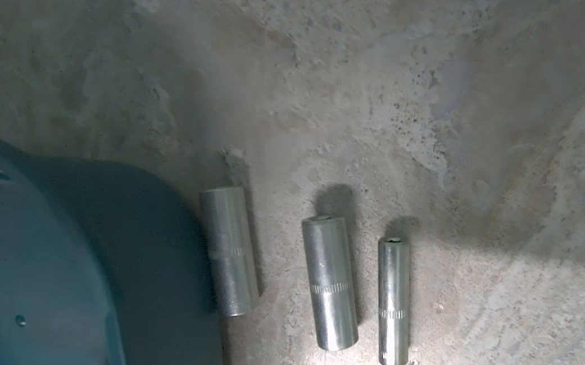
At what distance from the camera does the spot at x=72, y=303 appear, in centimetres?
About 19.0 centimetres
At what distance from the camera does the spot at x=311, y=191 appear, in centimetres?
About 14.9 centimetres
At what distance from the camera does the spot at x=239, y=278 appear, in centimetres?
About 14.8 centimetres
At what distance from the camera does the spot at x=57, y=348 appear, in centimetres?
About 19.6 centimetres
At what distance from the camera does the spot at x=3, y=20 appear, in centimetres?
About 18.8 centimetres
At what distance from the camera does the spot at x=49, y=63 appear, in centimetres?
About 18.2 centimetres
